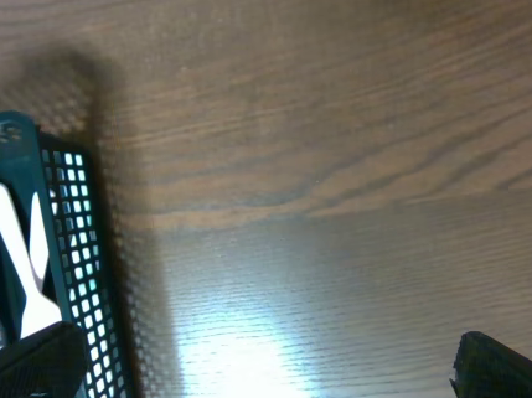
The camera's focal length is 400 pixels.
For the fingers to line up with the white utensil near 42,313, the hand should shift 190 mm left.
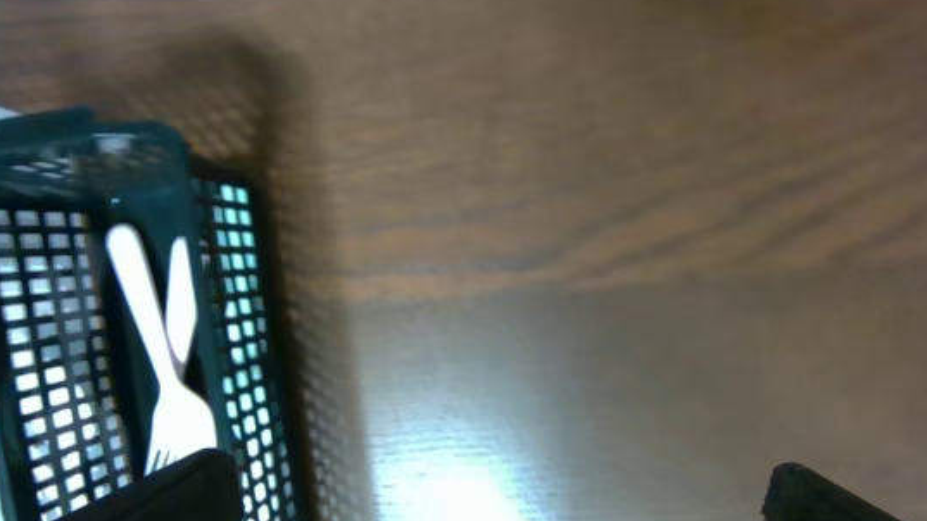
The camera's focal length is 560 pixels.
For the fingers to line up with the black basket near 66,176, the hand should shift 230 mm left.
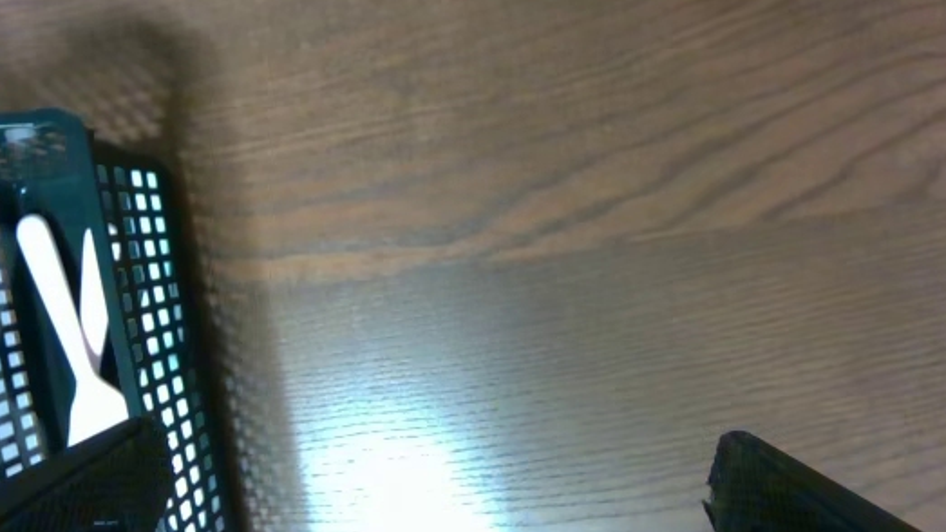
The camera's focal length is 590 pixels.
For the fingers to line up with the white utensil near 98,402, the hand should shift 196 mm left.
